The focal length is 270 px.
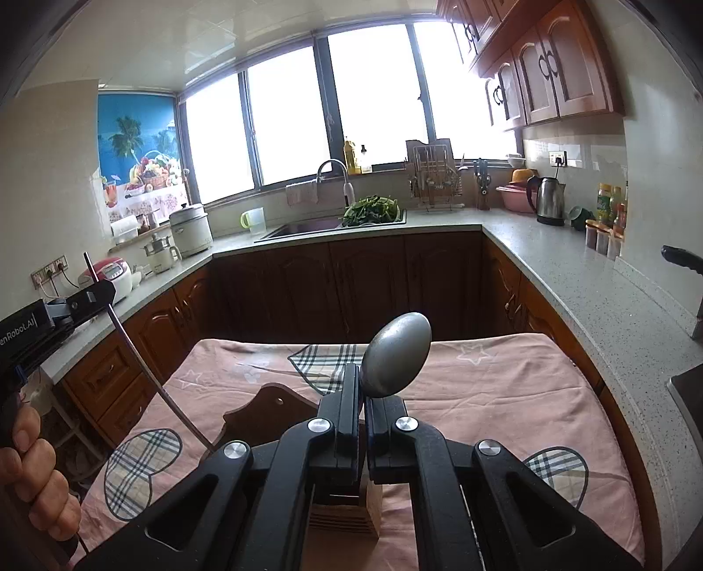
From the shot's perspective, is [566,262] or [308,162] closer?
[566,262]

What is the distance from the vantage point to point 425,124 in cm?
151.5

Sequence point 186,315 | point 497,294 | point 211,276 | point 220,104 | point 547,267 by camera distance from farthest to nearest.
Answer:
point 220,104 → point 211,276 → point 186,315 → point 497,294 → point 547,267

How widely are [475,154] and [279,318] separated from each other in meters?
1.663

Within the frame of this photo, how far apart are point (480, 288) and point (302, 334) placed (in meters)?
0.993

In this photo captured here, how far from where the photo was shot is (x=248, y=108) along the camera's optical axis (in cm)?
160.0

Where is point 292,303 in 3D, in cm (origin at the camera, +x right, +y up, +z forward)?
(-35.0, -1.0, 144.3)

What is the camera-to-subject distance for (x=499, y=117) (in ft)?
3.630

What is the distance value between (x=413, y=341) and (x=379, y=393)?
0.074 feet

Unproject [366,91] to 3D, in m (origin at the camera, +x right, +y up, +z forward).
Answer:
(0.061, 1.466, 1.469)

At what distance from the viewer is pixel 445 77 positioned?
1316 mm

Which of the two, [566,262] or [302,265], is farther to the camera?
[302,265]

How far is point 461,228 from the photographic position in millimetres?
1095

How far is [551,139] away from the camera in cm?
102.3

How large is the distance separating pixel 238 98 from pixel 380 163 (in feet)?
4.314

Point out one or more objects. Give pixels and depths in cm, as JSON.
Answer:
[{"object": "pink cloth", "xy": [482, 385], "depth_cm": 37.7}, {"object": "grey counter", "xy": [570, 272], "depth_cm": 54.9}, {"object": "wooden holder", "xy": [272, 409], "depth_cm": 20.1}, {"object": "kettle", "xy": [547, 200], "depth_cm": 95.7}, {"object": "steel spoon", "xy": [398, 355], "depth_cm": 9.3}]

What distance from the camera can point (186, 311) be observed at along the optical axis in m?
1.181

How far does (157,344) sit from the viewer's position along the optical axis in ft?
3.216
